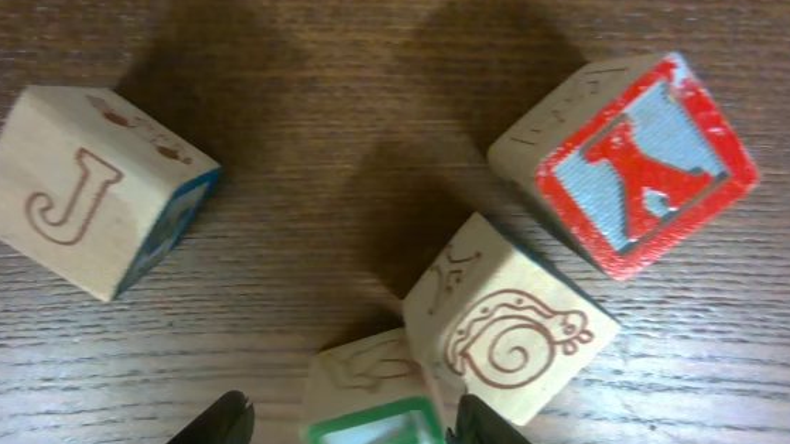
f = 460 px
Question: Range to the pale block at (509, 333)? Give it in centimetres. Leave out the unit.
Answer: 9.2

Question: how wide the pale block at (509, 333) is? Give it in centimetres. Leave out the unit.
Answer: 4.0

